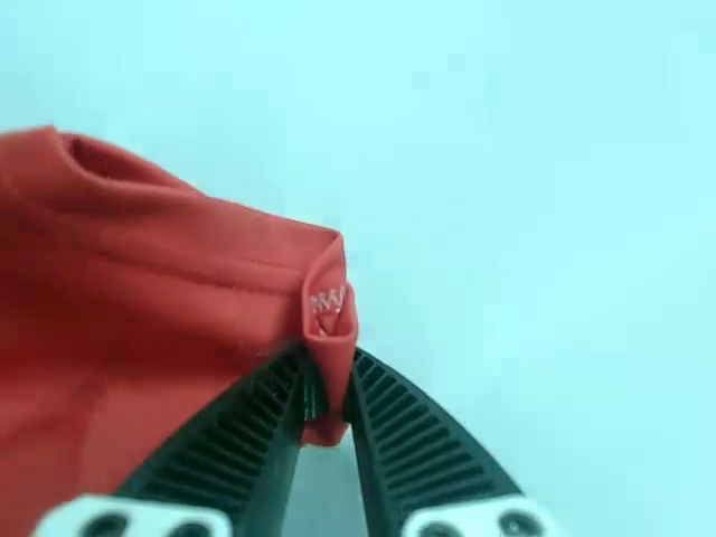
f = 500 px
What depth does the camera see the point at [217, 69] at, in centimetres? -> 29.0
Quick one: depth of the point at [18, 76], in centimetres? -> 31.1
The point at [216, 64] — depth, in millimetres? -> 290
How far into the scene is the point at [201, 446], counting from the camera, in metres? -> 0.087
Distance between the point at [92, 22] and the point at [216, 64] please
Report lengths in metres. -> 0.095
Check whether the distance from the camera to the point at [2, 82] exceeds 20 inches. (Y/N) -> N
